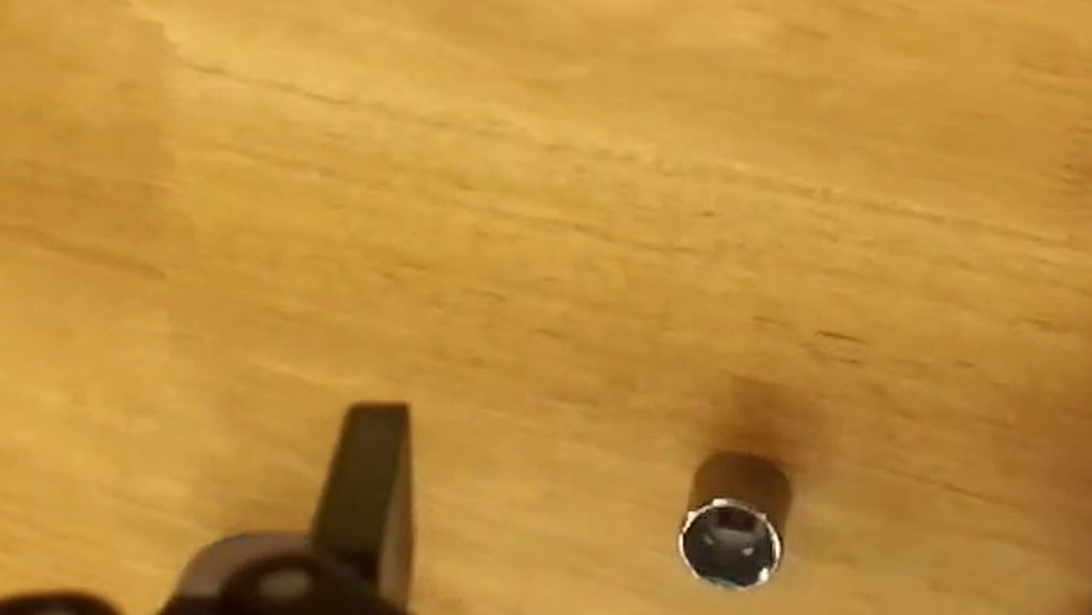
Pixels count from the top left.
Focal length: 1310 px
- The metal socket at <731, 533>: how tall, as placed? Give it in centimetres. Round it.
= 3
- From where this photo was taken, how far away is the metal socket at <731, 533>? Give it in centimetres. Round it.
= 34
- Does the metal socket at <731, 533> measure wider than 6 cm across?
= nope
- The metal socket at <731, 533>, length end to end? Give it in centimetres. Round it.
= 4
